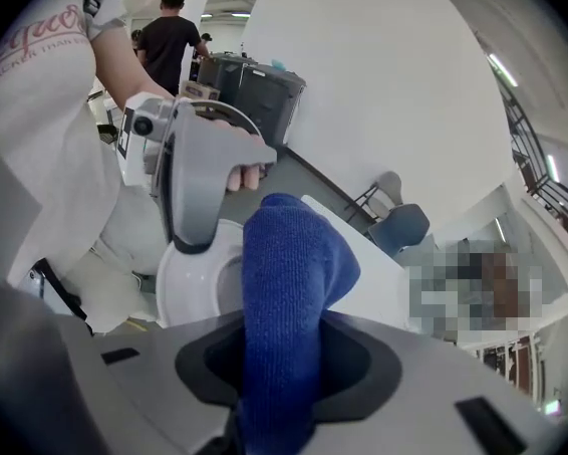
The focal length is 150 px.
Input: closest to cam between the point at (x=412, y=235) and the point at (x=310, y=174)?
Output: the point at (x=412, y=235)
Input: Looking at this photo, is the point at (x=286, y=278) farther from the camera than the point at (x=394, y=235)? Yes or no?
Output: No
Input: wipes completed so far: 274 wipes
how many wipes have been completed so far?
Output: 274 wipes have been completed so far.
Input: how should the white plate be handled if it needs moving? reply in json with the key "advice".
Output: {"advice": "hold it firmly by the rim, keep it level and set it down gently so it doesn't chip"}
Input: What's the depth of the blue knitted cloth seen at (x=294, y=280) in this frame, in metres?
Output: Roughly 0.15 metres from the viewpoint.
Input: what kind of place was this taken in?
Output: an indoor workspace with white walls, bright strip lights, a few people and some big grey bins in the background.
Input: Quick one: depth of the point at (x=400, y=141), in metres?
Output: It's roughly 1.32 metres from the lens.
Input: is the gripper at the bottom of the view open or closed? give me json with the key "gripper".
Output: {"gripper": "closed"}
